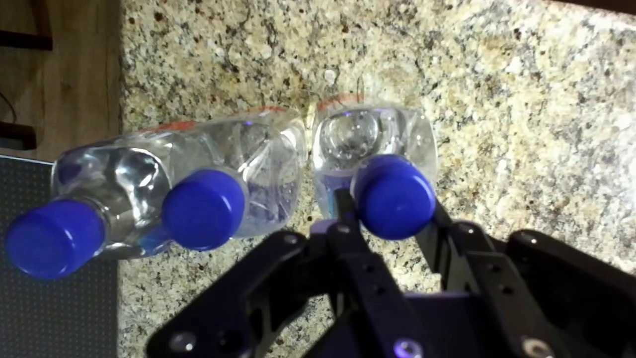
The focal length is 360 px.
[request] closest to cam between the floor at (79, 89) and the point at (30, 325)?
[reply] The floor at (79, 89).
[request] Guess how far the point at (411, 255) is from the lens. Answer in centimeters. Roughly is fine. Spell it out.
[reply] Thirty-four centimetres.
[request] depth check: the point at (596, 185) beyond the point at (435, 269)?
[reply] Yes.
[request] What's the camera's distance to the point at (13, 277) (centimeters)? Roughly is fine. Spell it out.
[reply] One hundred thirty-three centimetres.
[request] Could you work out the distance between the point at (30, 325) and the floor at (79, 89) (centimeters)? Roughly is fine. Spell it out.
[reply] Ninety-three centimetres.
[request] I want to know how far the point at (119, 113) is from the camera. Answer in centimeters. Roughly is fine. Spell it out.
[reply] Thirty-one centimetres.
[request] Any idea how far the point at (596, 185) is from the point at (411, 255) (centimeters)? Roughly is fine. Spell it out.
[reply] Seventeen centimetres.
